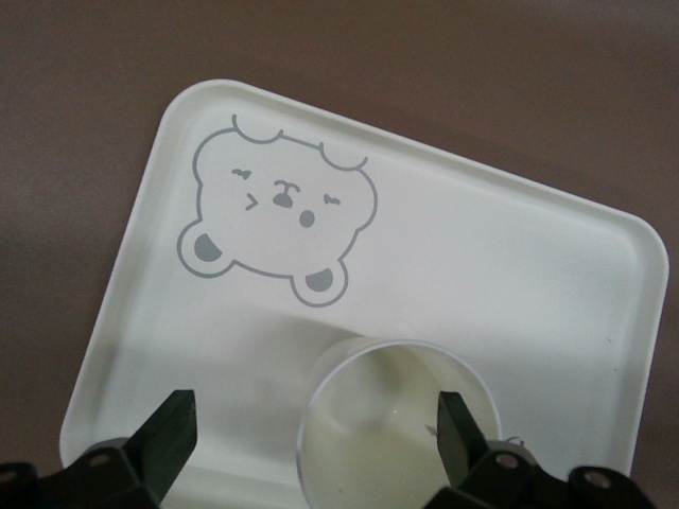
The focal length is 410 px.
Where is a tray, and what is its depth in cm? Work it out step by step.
Position in the image: (508, 264)
Opposite edges: (113, 266), (636, 436)
Size in pixels = √((636 - 113)² + (436 - 266)²) = 550 px
True size ≈ 31.2 cm
Depth = focal length × true size / size in pixels = 410 × 31.2 / 550 = 23.3 cm
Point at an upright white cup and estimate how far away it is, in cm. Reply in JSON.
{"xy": [398, 424], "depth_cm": 22.2}
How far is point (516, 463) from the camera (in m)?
0.10
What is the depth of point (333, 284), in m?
0.23
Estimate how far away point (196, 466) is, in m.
0.21
